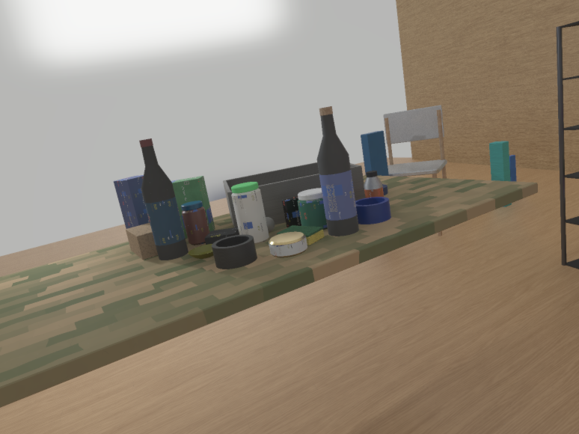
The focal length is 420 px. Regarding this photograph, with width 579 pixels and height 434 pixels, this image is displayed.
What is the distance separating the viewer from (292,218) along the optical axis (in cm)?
115.5

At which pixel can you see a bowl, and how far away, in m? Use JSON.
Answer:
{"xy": [201, 251], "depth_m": 1.067}

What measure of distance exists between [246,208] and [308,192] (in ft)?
0.561

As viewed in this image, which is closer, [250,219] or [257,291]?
[257,291]

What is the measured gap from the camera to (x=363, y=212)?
1.069 meters

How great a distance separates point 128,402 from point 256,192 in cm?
111.8

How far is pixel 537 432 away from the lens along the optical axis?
118.0cm

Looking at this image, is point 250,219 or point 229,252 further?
point 250,219

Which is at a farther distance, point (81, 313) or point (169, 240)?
point (169, 240)

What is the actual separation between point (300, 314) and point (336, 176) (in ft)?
4.187

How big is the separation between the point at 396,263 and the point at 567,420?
139.5 cm

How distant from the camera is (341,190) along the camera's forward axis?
0.986 meters

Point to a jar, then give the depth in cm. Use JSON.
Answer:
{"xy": [312, 208], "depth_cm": 107.3}

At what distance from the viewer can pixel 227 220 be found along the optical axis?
55.30 inches

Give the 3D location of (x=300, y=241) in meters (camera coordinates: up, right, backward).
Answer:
(-0.053, 0.024, -0.928)

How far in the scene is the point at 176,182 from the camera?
4.003 feet

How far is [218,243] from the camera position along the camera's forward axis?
0.965 metres

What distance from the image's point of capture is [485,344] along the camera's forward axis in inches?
63.53

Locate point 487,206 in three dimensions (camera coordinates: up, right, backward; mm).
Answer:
(26, 508, -1092)
